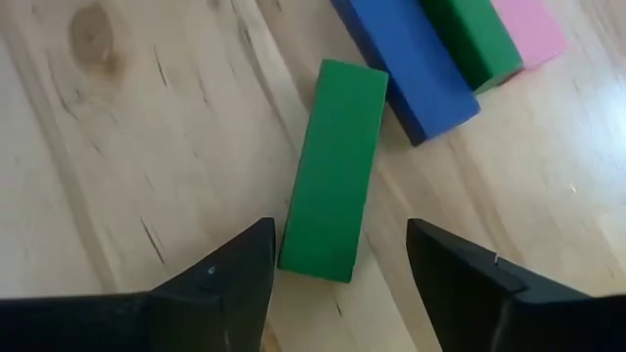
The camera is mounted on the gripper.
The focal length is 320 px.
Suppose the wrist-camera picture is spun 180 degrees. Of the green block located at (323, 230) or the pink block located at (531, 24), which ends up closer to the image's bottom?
the pink block

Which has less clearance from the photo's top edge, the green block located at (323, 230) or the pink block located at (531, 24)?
the pink block

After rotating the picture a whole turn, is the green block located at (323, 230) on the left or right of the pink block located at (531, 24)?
left

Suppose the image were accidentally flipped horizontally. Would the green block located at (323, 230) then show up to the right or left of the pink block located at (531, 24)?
right

